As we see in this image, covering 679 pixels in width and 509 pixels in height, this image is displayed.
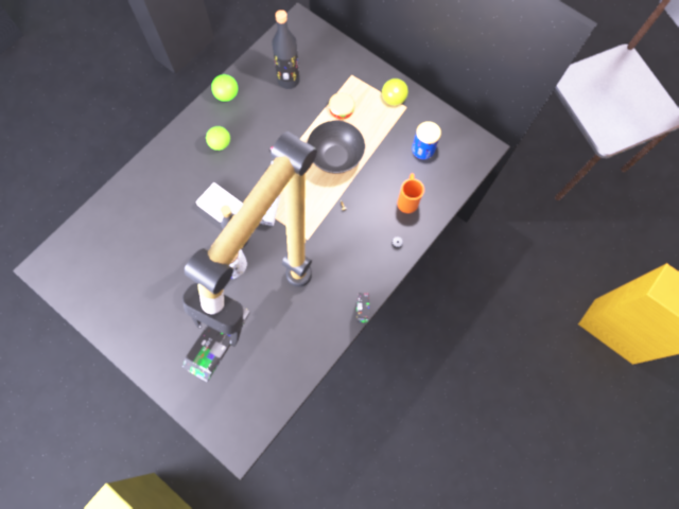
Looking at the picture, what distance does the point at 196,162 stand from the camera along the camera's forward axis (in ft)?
5.671

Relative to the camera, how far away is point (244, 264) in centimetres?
158.6

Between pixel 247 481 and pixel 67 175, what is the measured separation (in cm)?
165.7

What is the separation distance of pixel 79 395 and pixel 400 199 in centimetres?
162.1

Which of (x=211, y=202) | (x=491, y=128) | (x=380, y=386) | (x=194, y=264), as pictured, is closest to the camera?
(x=194, y=264)

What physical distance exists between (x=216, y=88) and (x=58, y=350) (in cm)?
138.6

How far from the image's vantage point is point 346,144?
1747mm

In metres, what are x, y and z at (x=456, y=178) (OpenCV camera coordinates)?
(0.376, -0.243, 1.727)

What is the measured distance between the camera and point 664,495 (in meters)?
2.186

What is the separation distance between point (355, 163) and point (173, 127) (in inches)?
24.24

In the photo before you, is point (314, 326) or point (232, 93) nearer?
point (314, 326)

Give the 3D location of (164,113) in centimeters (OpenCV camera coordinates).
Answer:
(-87.8, -70.7, 270.5)

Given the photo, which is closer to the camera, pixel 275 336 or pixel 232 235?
pixel 232 235

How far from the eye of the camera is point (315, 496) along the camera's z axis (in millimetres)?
2162

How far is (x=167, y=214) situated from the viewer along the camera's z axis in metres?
1.670

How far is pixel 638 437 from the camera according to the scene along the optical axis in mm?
2255

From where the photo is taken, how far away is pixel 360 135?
5.579 ft
